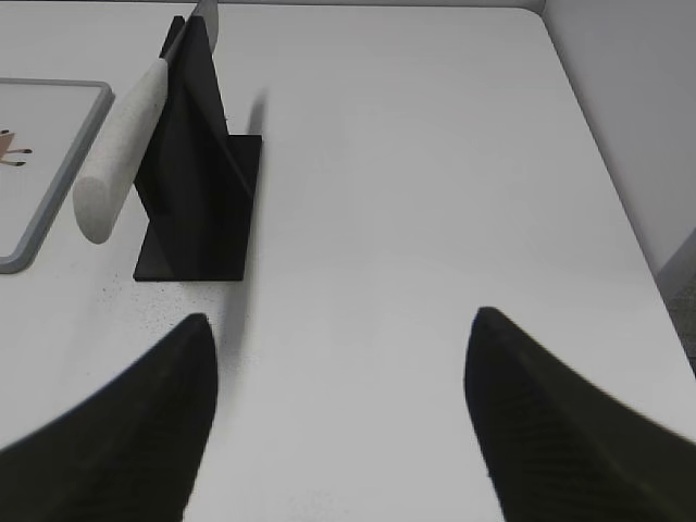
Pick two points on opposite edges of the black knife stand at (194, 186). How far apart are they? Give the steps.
Real span ≈ 16.9 cm
Endpoints: (182, 280), (212, 61)
Span in the image = √((212 − 182)² + (280 − 61)²) = 221 px
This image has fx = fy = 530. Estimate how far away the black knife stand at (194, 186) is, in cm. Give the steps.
Distance = focal length × real span ÷ span in the image = 530 × 16.9 ÷ 221 = 40.5 cm
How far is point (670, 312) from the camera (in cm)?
39.7
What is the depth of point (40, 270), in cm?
39.5
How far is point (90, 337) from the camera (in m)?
0.36
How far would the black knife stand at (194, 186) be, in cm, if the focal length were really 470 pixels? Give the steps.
Distance = focal length × real span ÷ span in the image = 470 × 16.9 ÷ 221 = 35.9 cm
